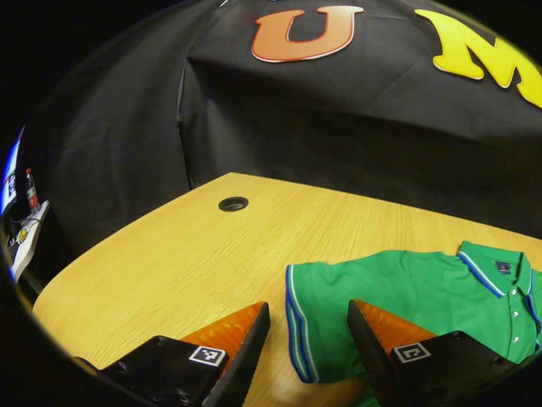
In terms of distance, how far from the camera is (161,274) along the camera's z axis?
0.17 m

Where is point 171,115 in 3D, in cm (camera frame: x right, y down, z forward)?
(-37.4, -34.7, 52.2)

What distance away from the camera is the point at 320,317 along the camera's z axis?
4.89 inches

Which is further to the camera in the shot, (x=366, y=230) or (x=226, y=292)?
(x=366, y=230)

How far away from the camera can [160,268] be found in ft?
0.59

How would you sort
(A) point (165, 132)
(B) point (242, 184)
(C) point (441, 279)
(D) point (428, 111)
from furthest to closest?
1. (A) point (165, 132)
2. (B) point (242, 184)
3. (D) point (428, 111)
4. (C) point (441, 279)

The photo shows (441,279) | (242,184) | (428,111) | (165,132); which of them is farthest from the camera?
(165,132)

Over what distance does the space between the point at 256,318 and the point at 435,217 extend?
1.125 feet

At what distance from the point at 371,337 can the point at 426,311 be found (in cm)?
9.4

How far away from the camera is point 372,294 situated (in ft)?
0.43

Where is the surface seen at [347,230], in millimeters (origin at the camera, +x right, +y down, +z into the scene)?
(100, 42, 226)

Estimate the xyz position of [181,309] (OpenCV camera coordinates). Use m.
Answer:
(-0.092, 0.111, 0.133)

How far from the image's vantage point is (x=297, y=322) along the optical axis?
0.400ft

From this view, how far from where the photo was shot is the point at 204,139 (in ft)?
1.71

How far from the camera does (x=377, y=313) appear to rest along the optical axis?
0.307ft

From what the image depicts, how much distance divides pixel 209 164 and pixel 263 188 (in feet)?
0.98

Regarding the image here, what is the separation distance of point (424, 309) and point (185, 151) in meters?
0.75

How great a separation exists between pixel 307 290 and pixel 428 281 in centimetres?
13.4

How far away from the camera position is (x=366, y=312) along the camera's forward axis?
0.10 meters

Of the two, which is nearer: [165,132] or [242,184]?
[242,184]

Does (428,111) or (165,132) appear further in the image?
(165,132)

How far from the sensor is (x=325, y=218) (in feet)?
0.83

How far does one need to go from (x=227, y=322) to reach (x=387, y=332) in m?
0.10
